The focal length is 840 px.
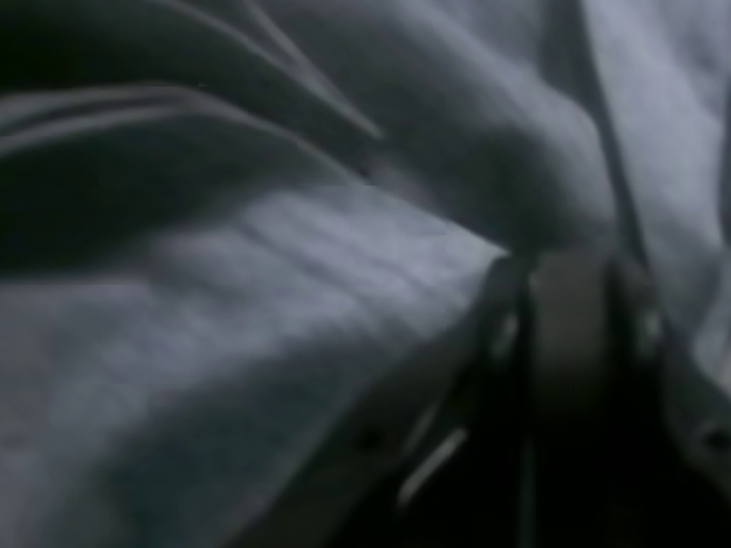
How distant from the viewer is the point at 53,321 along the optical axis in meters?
0.148

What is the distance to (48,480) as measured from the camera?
0.138m

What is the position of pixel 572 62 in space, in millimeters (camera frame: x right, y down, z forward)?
(43, -44, 175)

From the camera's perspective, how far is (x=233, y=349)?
0.455 ft

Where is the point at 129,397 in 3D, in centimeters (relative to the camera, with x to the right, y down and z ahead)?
(-3.5, 2.0, 14.0)

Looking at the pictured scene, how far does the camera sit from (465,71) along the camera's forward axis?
0.545ft

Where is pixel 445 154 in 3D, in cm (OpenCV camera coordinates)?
(1.6, -2.3, 16.7)

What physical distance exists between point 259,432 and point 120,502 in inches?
0.91

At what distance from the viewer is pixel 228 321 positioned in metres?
0.142

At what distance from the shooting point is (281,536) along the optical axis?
0.235 feet

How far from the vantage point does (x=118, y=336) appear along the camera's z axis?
14.5 centimetres

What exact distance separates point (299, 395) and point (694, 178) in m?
0.096

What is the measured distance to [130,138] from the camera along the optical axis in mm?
154

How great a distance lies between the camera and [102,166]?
0.153 metres

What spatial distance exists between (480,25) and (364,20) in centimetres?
2.3

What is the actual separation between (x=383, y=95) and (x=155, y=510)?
86 millimetres

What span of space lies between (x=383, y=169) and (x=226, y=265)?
3.9cm

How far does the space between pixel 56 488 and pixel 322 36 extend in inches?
3.66
